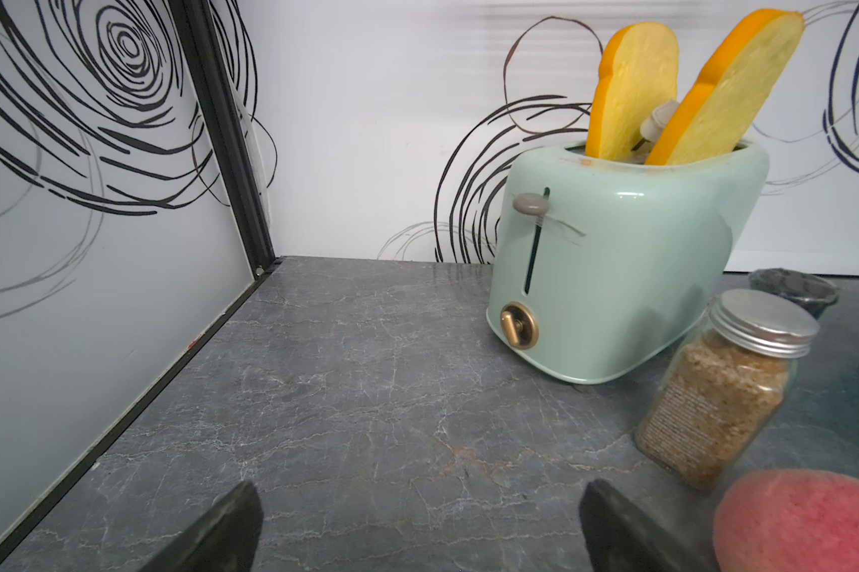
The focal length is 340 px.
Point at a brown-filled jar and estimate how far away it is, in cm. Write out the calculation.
Location: (732, 371)
Edges: (668, 467), (782, 298)
Size in the image = sqrt((782 - 668)**2 + (467 - 298)**2) = 204 px
Actual size ~ 11.7 cm
Distance = focal length * actual size / size in the image = 340 * 11.7 / 204 = 19.5 cm
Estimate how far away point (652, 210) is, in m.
0.211
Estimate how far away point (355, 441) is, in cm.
25.5
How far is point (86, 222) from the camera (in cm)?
29.7
